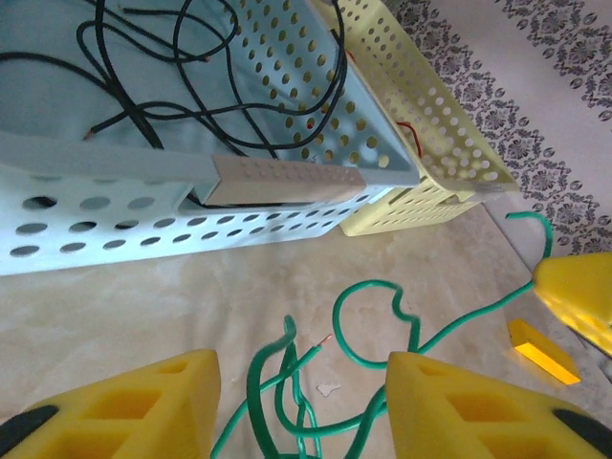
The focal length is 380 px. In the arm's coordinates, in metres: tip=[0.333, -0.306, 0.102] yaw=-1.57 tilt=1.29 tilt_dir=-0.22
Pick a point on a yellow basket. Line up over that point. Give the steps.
Yellow basket: pixel (457, 148)
Where the gripper would land: (165, 443)
Offset right in the image ≈ 0.219 m
Offset up in the image ≈ 0.312 m
Image right, in the arm's axes = (cos(yaw), sin(yaw)) = (cos(-1.57), sin(-1.57)) = (0.001, -1.000)
Image up, in the arm's axes = (-sin(yaw), cos(yaw)) = (1.000, 0.001)
Move = offset right × image right + offset up × image up = 0.219 × (0.001, -1.000) + 0.312 × (1.000, 0.001) = (0.312, -0.219) m
New position = tip + move = (0.333, -0.306) + (0.312, -0.219) = (0.645, -0.525) m
Distance to move = √(0.312² + (-0.219)²) = 0.381 m
Lined up before the move (within 0.02 m)? 0.381 ≥ 0.02, so no
